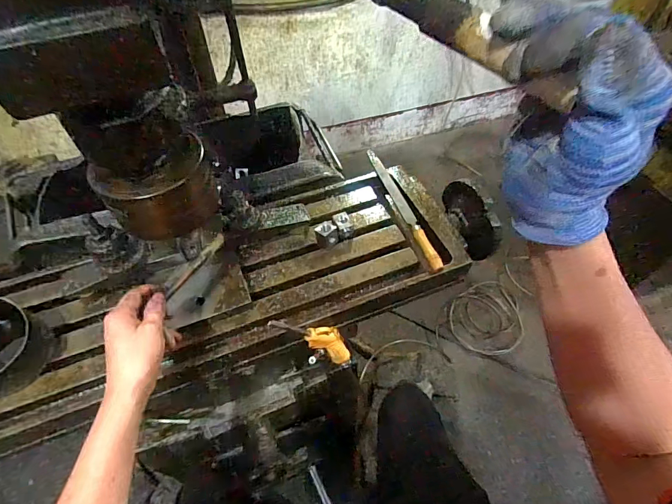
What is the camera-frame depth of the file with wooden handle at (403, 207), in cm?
64.1
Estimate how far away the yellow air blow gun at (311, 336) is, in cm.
55.5
